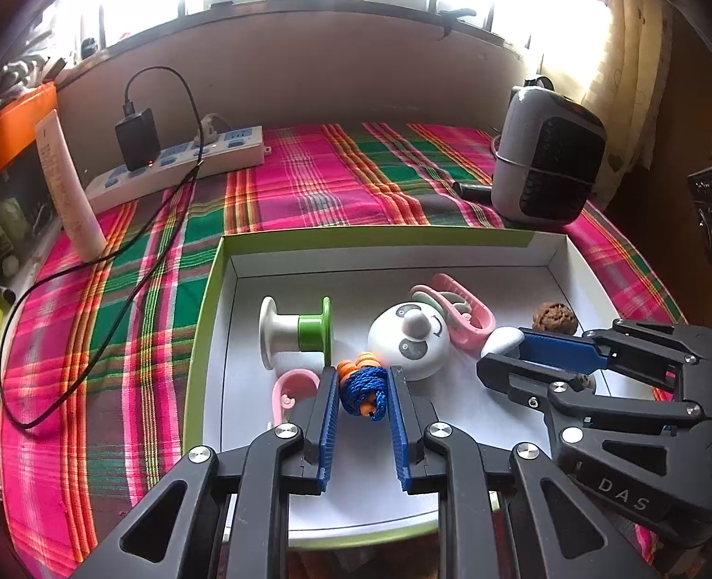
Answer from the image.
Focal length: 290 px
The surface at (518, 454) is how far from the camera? 6.0 cm from the camera.
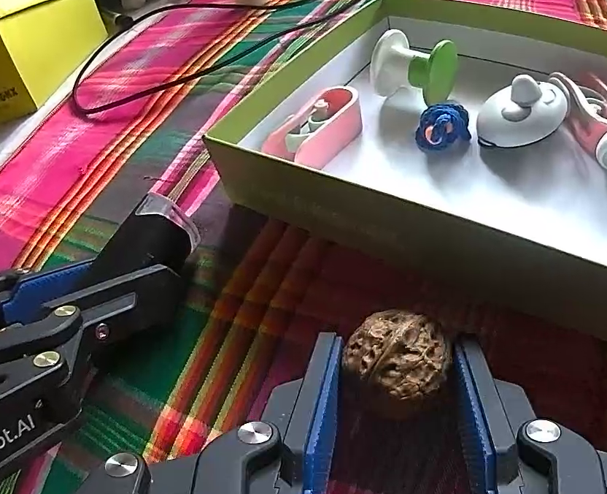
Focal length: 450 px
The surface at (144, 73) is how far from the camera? 31.6 cm from the camera.
